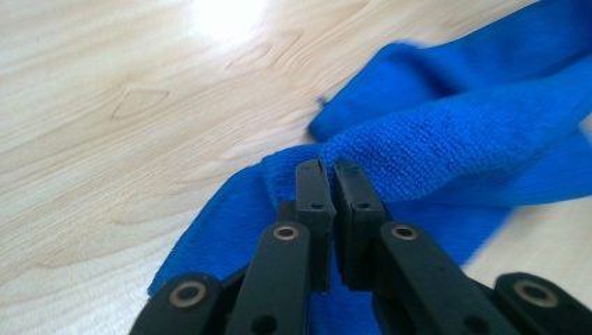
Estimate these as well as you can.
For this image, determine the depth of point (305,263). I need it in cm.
6.1 cm
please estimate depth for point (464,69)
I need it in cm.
20.3 cm
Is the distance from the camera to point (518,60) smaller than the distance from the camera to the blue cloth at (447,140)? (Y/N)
N
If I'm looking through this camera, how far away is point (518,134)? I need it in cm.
12.8 cm
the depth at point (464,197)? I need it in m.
0.149 m
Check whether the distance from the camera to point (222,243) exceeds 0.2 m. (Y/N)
N
